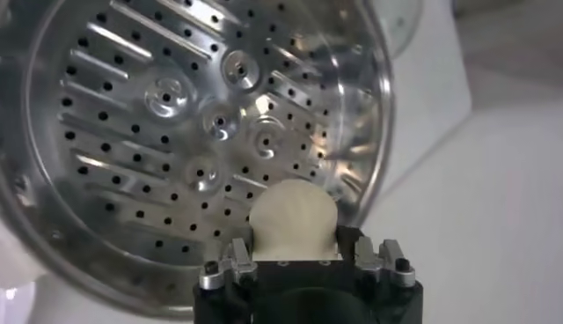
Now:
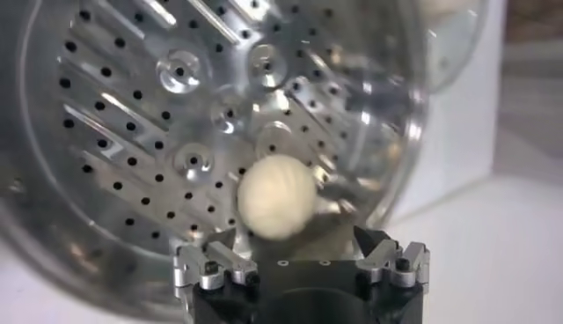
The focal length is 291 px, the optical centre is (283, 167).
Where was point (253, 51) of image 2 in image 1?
[225, 60]
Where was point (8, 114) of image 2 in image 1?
[30, 175]
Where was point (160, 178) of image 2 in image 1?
[175, 196]
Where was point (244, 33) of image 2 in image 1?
[212, 47]
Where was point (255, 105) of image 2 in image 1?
[241, 107]
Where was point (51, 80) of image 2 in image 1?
[57, 136]
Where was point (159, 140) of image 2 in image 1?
[165, 163]
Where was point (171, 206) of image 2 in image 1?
[192, 219]
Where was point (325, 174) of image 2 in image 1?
[319, 151]
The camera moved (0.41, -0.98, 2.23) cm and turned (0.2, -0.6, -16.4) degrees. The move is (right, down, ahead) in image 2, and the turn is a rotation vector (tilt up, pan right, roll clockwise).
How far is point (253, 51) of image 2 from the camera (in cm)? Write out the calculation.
Match in image 1: (225, 60)
Lens distortion: small
With the camera's turn undone = (225, 60) rotated by (-0.2, 0.6, 16.4) degrees = (260, 50)
Disparity in x = 260 − 253 = 7 px, too small to triangulate
Depth by eye ≈ 24.3 cm
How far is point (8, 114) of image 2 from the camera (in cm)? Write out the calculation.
Match in image 1: (30, 175)
Lens distortion: small
With the camera's turn undone = (30, 175) rotated by (-0.2, 0.6, 16.4) degrees = (43, 105)
Disparity in x = 43 − 8 = 35 px
Pixels from centre = 43 − 283 = -240 px
Depth = (focal length × move right − pixels from centre × move ahead) ÷ disparity = (291 × 0.41 − (-240) × 2.23) ÷ 35 = (119.31 − (-535.2)) ÷ 35 = 654.51 ÷ 35 = 18.7 cm
